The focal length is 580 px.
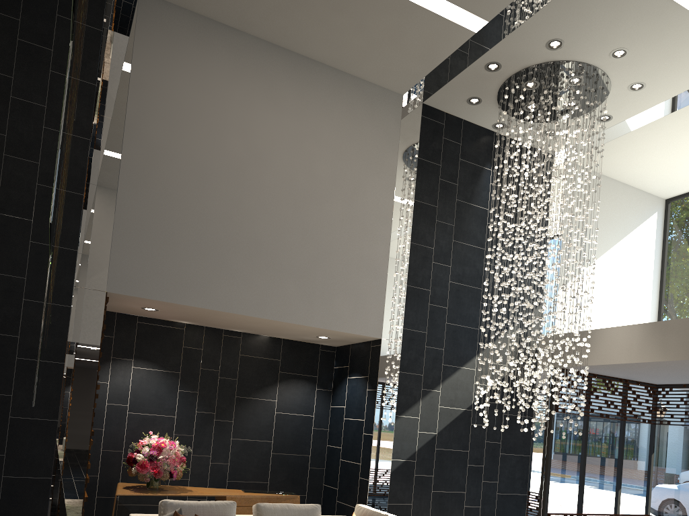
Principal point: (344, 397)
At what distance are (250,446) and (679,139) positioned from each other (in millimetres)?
7131

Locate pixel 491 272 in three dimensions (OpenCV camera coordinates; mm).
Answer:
(1727, -1468, 6817)

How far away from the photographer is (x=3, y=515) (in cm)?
540

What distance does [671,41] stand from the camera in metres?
6.00

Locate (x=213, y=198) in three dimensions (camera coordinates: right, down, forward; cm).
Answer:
(-142, -216, 629)

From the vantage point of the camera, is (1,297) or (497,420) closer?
(1,297)

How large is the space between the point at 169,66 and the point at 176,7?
65cm

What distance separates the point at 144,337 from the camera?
721 centimetres

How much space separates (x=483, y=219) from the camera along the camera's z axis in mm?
7979

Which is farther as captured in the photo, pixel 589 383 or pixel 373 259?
pixel 589 383

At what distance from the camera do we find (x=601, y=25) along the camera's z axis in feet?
19.2

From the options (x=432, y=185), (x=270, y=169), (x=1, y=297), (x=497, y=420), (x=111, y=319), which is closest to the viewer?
(x=1, y=297)

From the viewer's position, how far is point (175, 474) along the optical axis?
6.62 meters

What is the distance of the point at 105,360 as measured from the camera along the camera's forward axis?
7.00 metres

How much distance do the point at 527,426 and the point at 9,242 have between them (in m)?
6.74

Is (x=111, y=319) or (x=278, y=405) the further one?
(x=278, y=405)

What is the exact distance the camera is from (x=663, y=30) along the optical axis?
5.85m

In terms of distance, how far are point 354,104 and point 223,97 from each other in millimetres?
1656

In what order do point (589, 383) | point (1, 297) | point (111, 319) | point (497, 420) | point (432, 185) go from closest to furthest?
point (1, 297)
point (111, 319)
point (432, 185)
point (497, 420)
point (589, 383)

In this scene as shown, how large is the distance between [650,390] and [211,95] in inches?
307

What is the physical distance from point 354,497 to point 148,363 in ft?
10.2

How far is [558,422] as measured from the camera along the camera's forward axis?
8.61 m

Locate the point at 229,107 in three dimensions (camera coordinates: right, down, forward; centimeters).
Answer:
(-126, -319, 637)
